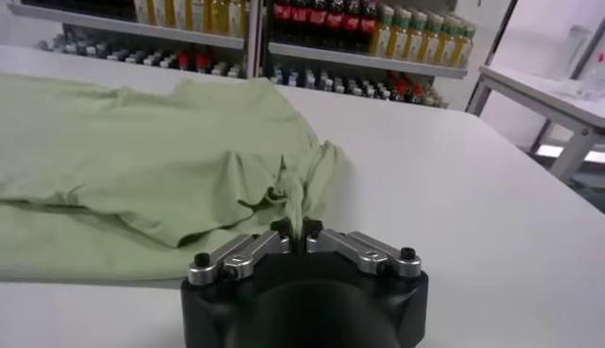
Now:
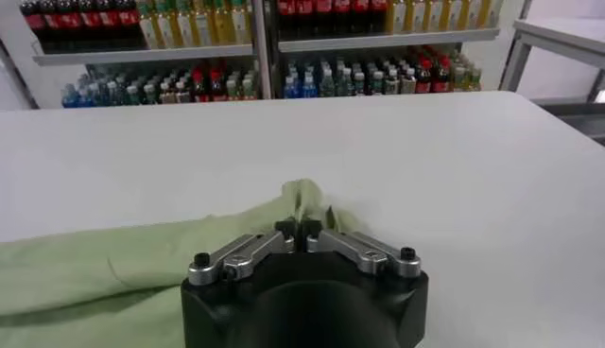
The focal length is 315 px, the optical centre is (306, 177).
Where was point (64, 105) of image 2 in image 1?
hidden
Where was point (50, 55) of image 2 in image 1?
[28, 6]
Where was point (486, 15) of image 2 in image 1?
[457, 57]
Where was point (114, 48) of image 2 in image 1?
[102, 14]
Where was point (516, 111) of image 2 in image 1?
[474, 128]
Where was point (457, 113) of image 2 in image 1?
[425, 120]
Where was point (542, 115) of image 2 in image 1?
[493, 134]
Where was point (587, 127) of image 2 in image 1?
hidden
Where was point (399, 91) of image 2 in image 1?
hidden
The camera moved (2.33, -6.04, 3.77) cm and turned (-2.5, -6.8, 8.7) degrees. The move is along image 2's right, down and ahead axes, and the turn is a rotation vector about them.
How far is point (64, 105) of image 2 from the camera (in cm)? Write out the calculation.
Match in image 1: hidden, so can't triangulate
Depth ≈ 135.2 cm
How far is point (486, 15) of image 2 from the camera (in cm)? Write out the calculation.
Match in image 1: (457, 57)
Lens distortion: small
Without the rotation = (457, 57) rotated by (2.5, 6.8, -8.7) degrees = (486, 6)
Shift in y = 6 - 15 = -9 px, too small to triangulate
Depth ≈ 121.7 cm
